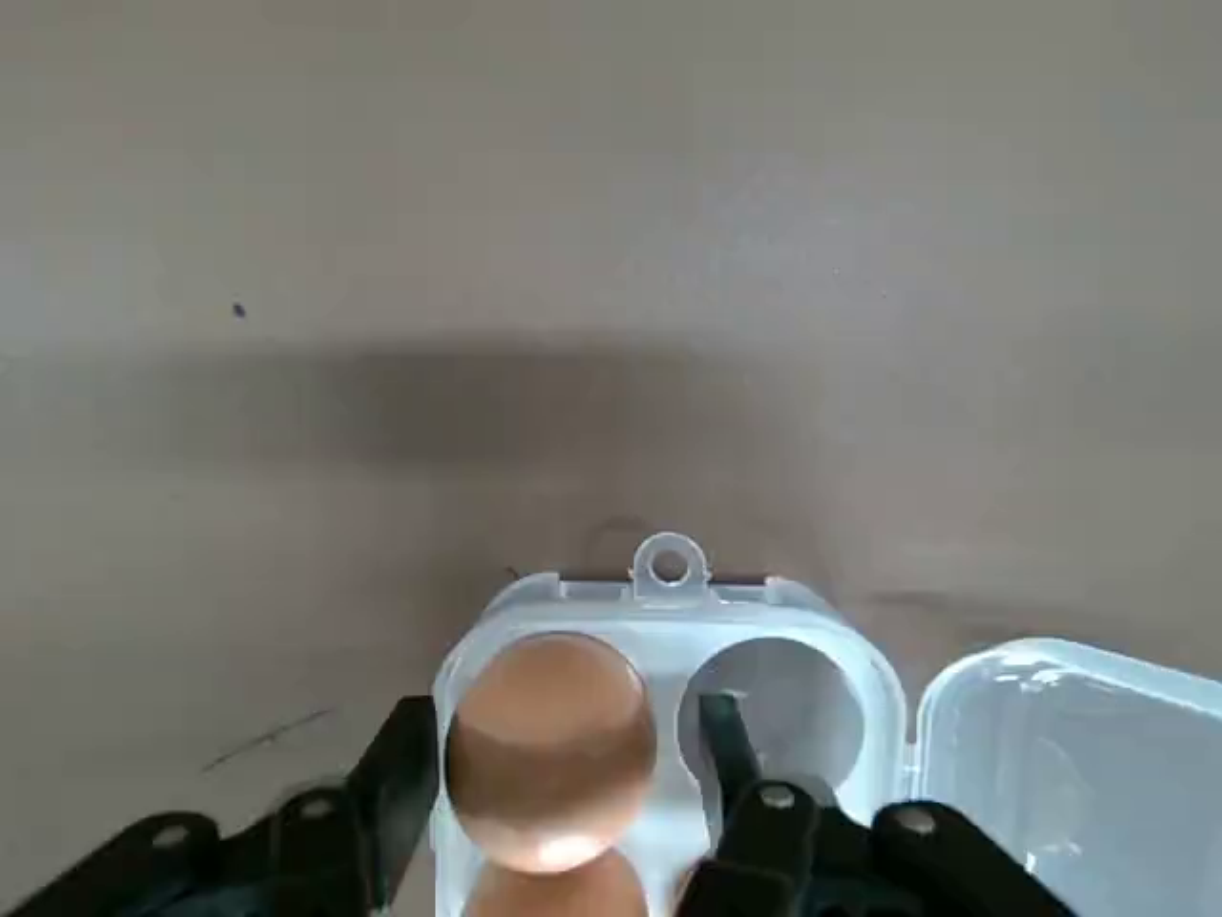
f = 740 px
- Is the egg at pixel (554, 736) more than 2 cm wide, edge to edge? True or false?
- true
